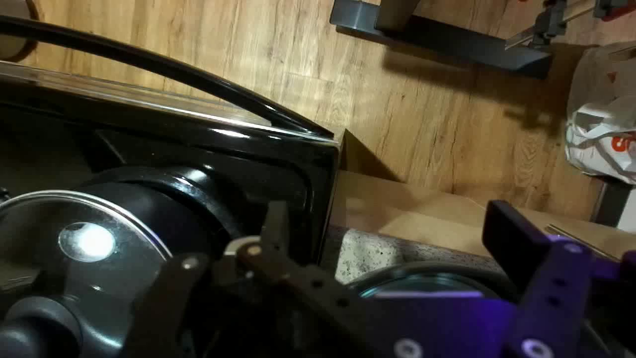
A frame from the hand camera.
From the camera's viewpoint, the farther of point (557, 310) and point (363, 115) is point (363, 115).
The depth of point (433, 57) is 114.2 centimetres.
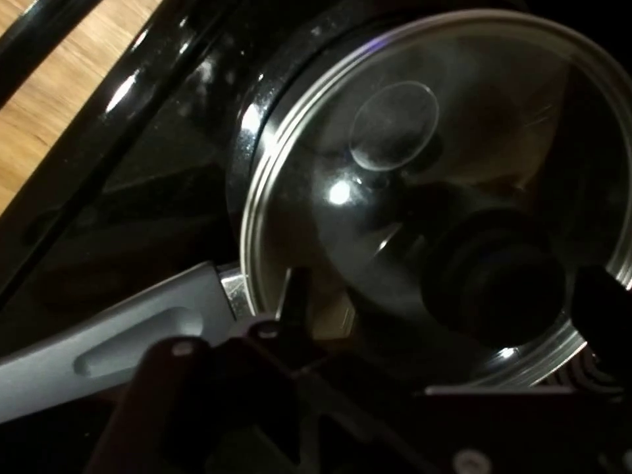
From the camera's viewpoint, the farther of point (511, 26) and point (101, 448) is point (511, 26).
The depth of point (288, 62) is 26.2 centimetres.
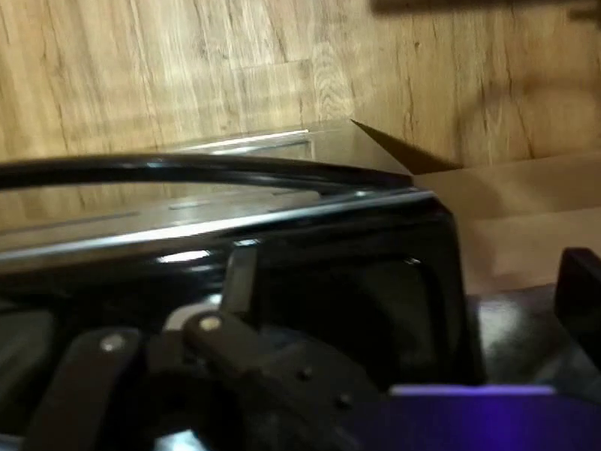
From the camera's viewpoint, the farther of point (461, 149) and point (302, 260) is point (461, 149).
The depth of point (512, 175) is 104.4 centimetres.
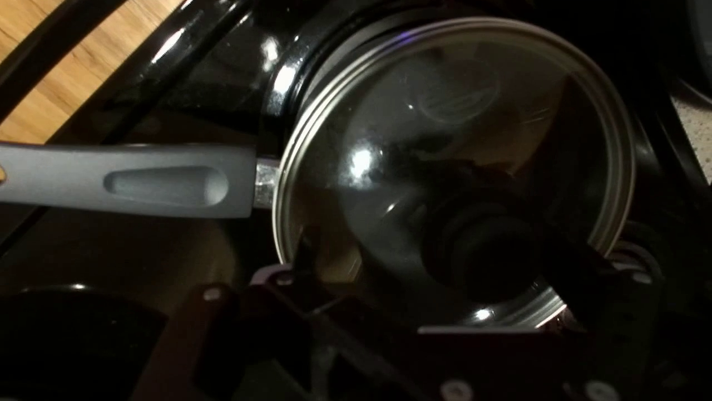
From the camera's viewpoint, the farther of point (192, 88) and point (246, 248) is point (246, 248).
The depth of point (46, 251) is 28.7 centimetres.
